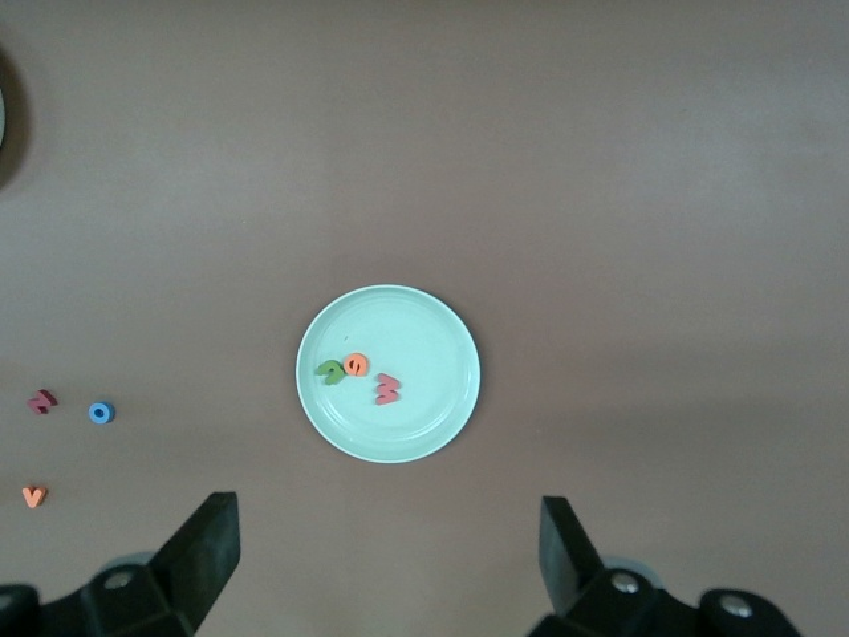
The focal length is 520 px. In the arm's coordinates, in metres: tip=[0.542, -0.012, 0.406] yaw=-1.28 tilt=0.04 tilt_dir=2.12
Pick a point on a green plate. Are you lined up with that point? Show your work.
Green plate: pixel (425, 339)
Where the gripper would land: (427, 328)
Offset right in the picture ≈ -0.002 m
Offset up in the picture ≈ -0.011 m
Picture right, in the arm's axes = (cos(yaw), sin(yaw)) = (cos(-1.28), sin(-1.28)) = (0.287, -0.958)
Picture up, in the arm's axes = (-sin(yaw), cos(yaw)) = (0.958, 0.287)
Move = offset right × picture right + offset up × picture up = -0.002 × (0.287, -0.958) + (-0.011) × (0.958, 0.287) = (-0.011, -0.001) m
Target = tip + move = (0.542, -0.012) + (-0.011, -0.001) = (0.531, -0.013) m
Distance to move = √((-0.011)² + (-0.001)²) = 0.011 m
Lined up (within 0.02 m)? 0.011 < 0.02, so yes
